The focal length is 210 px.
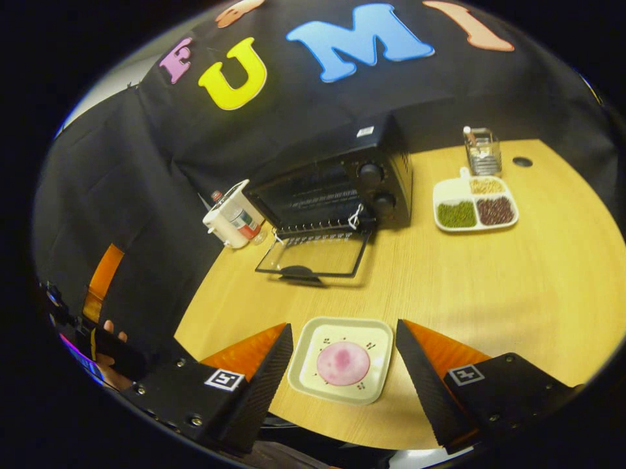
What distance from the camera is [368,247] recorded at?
1.272ft

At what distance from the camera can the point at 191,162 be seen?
0.83m

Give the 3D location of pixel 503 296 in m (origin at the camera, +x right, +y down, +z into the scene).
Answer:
(0.247, 0.092, 0.176)

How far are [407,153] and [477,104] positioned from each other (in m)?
0.25

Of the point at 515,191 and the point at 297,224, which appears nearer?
the point at 515,191

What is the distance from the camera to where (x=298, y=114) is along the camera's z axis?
551mm

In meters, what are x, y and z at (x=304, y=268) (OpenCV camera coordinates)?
(-0.017, 0.070, 0.371)

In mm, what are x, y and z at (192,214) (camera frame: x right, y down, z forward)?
(-697, -130, 1048)

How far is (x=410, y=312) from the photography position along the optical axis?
0.824ft

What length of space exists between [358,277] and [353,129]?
0.33m

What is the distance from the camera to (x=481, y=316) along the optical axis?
18.1cm

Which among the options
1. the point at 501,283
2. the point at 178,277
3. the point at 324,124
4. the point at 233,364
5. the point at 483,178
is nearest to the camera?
the point at 233,364

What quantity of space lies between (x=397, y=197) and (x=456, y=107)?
34.2 cm

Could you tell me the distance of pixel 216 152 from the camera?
0.77 meters

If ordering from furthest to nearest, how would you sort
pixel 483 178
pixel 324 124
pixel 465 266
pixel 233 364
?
1. pixel 324 124
2. pixel 483 178
3. pixel 465 266
4. pixel 233 364

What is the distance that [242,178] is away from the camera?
841mm

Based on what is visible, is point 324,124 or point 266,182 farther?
point 324,124

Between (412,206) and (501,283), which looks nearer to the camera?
(501,283)

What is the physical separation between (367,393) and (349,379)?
0.04 m

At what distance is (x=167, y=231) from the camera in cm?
104.7

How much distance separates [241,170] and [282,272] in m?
0.62

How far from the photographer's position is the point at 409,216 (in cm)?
34.4

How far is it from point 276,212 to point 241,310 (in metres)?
0.29
